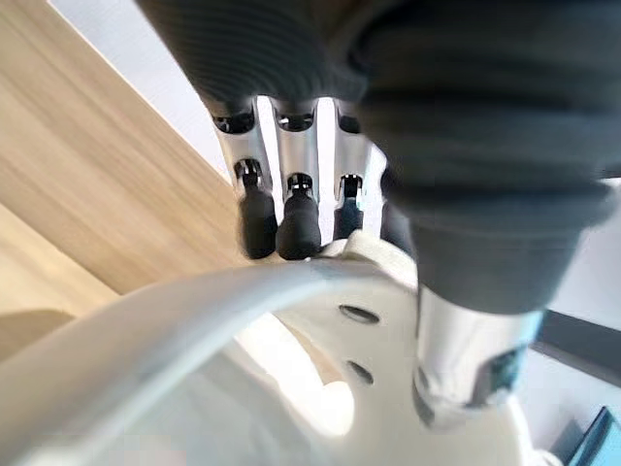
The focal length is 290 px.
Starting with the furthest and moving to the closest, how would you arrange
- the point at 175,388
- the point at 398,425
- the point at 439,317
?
the point at 175,388, the point at 398,425, the point at 439,317

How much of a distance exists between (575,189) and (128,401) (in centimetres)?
10.4

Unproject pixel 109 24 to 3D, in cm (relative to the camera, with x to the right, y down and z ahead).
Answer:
(-11.6, -11.9, 16.0)

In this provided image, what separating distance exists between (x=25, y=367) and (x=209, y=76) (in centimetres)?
10.6

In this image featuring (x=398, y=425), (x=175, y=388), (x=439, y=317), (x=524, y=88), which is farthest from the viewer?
(x=175, y=388)

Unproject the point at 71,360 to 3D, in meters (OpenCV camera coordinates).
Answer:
(-0.068, 0.033, 0.080)

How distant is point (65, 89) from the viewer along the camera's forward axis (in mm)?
137

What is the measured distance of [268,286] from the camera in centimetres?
8.6

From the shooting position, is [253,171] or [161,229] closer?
[253,171]

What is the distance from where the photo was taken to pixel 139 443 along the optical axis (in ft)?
0.435

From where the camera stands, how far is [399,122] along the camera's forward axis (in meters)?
0.052

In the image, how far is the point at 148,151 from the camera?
151mm

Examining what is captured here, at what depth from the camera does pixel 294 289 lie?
8.5cm

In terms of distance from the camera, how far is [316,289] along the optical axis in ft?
0.279

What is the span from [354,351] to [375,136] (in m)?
0.087

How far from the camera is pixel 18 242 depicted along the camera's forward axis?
0.137m

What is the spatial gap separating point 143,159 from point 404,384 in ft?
0.530

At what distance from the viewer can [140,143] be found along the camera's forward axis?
5.87 inches

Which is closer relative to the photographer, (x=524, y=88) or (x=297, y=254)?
(x=524, y=88)

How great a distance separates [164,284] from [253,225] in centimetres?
4.2

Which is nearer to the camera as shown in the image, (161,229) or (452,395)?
(452,395)

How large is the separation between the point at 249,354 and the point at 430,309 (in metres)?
0.121

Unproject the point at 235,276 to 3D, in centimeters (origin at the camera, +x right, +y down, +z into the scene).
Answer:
(-2.8, 1.2, 9.8)
